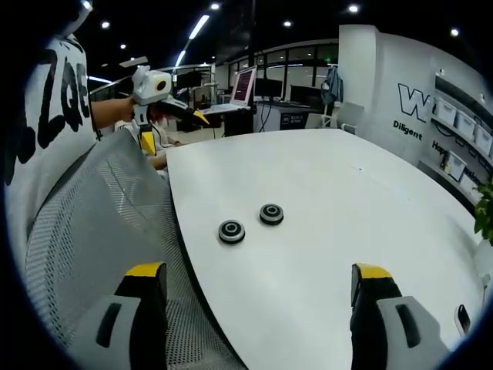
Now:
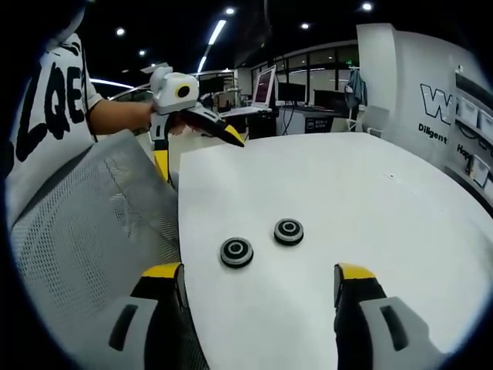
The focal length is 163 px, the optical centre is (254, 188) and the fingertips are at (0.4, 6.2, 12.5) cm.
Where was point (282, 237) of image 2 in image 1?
[266, 218]
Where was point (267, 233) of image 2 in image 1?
[254, 215]
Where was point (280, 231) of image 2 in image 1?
[265, 213]
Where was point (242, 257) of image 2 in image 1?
[236, 234]
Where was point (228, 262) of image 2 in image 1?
[225, 239]
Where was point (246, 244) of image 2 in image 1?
[239, 225]
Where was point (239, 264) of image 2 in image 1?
[234, 240]
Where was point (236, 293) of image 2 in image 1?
[234, 263]
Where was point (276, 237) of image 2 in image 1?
[262, 218]
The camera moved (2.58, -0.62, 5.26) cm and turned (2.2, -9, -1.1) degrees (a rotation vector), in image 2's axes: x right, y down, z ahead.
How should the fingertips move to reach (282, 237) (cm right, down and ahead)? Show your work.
Match in image 1: (266, 218)
Lens distortion: too large to triangulate
Depth by eye ≈ 21.6 cm
Right of the camera ≈ 3.9 cm
Down from the camera ≈ 6.7 cm
From the fingertips = (right, down, depth) - fingertips = (3.9, 6.7, 21.6) - (0.4, 6.2, 12.5) = (3.5, 0.5, 9.1) cm
Between the fingers? no
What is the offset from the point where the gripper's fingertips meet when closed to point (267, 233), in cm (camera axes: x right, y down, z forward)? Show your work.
Match in image 1: (254, 215)
Lens distortion: small
Corrected for the turn = (254, 215) rotated by (-2.2, 9, 1.1) degrees = (279, 222)
Shift in x = 279 - 267 = 12 px
Pixels from centre = 279 - 254 = 25 px
Depth = (focal length × move right - pixels from centre × move ahead) / shift = (163 × 2.58 - 25 × 5.26) / 12 = (420.54 - 131.5) / 12 = 289.04 / 12 = 24.1 cm
Right of the camera ≈ 2.1 cm
Down from the camera ≈ 6.8 cm
From the fingertips = (right, down, depth) - fingertips = (2.1, 6.8, 24.1) - (0.4, 6.2, 12.5) = (1.7, 0.6, 11.6) cm
Between the fingers? no
